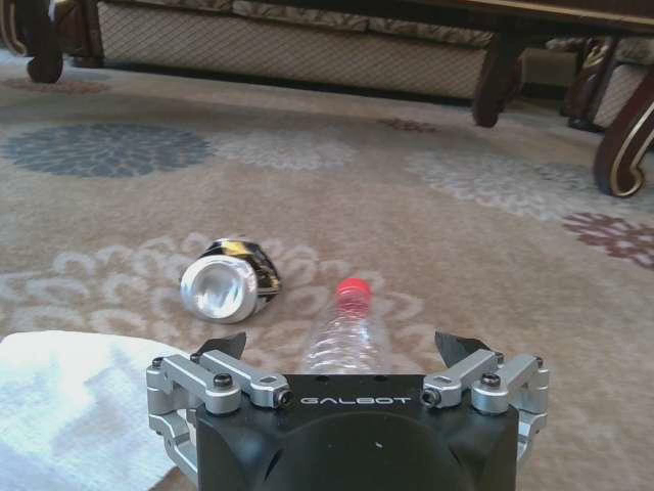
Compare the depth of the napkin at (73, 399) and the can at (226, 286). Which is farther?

Probably the can.

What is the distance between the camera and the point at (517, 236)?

Roughly 23 inches.

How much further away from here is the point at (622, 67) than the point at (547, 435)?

By about 46 inches.

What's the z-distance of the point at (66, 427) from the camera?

About 9 inches.

